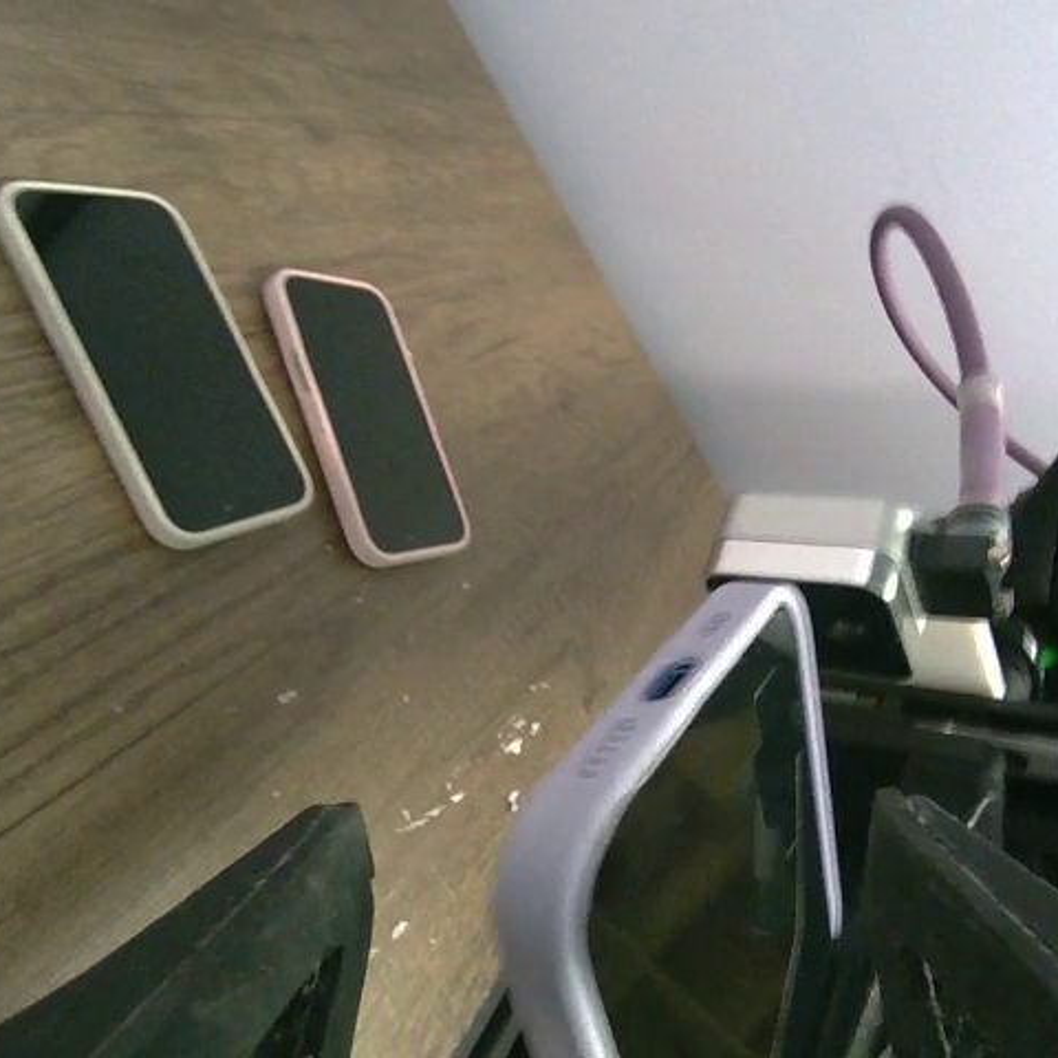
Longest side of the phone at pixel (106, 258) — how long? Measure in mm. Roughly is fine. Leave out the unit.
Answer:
153
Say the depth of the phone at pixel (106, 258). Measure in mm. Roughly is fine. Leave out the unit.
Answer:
338
